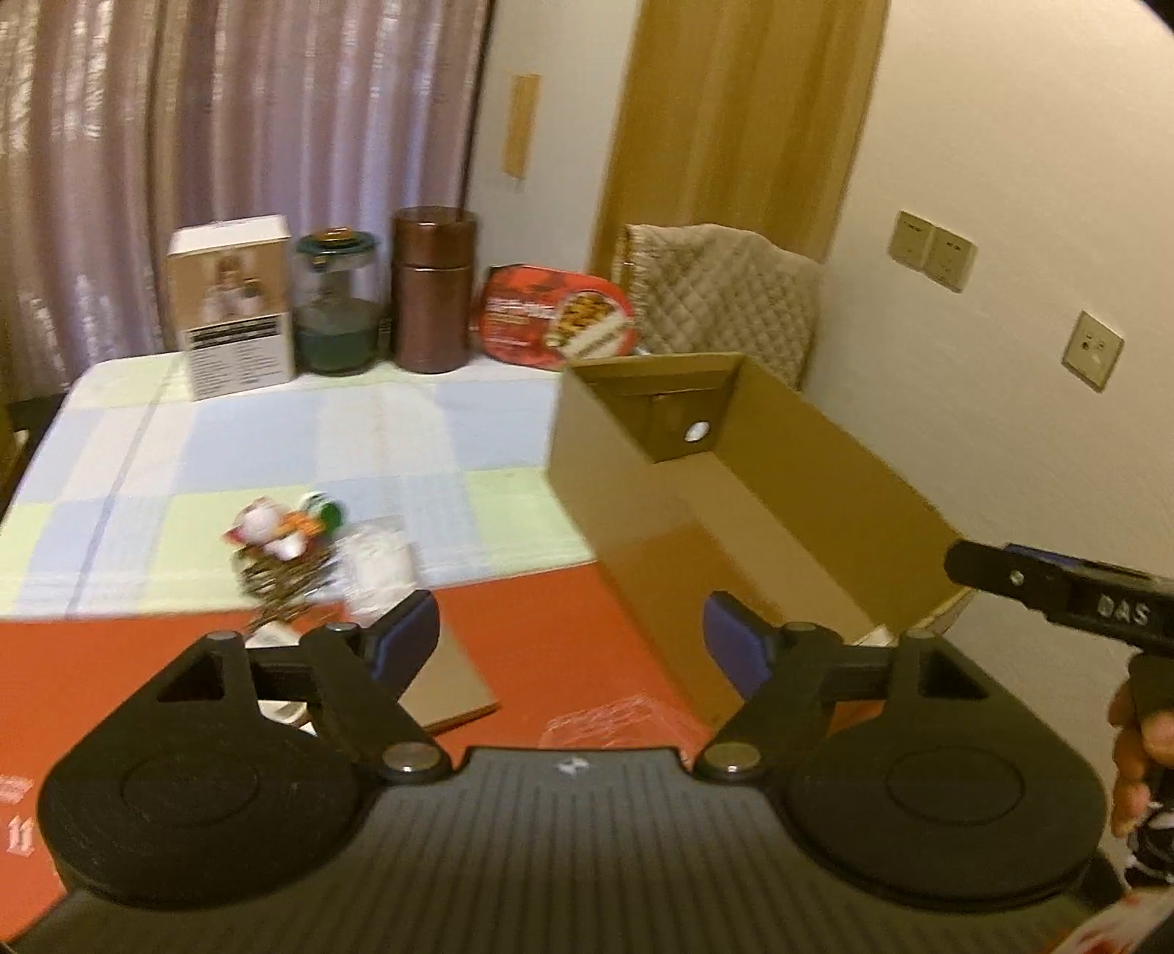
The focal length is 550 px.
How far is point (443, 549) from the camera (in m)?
0.442
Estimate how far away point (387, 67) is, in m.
1.043
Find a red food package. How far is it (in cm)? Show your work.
Location: (548, 319)
Endpoints: (479, 307), (636, 334)
Size in pixels = √((636 − 479)² + (334 − 307)²) = 159 px
Real size ≈ 20.5 cm
Depth = focal length × real size / size in pixels = 550 × 20.5 / 159 = 70.9 cm
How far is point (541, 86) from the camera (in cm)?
85.0
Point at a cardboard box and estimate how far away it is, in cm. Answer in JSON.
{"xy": [698, 475], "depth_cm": 57.9}
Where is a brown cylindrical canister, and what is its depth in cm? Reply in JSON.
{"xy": [434, 240], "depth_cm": 57.1}
